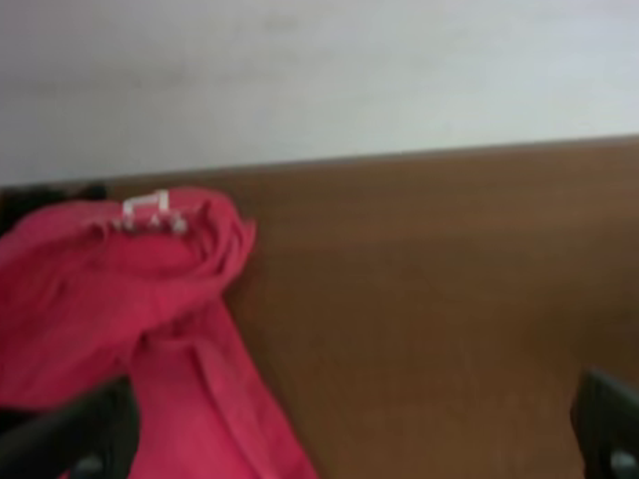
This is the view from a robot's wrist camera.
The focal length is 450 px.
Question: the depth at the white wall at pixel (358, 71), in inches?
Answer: ~19.3 inches

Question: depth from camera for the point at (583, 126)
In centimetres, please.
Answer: ~53.8 centimetres

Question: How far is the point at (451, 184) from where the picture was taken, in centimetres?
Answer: ~51.4 centimetres

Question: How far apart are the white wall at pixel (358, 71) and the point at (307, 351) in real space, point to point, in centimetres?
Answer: ~30.4 centimetres

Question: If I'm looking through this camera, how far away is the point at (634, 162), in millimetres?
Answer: ~511 millimetres

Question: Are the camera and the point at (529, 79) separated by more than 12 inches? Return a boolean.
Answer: true

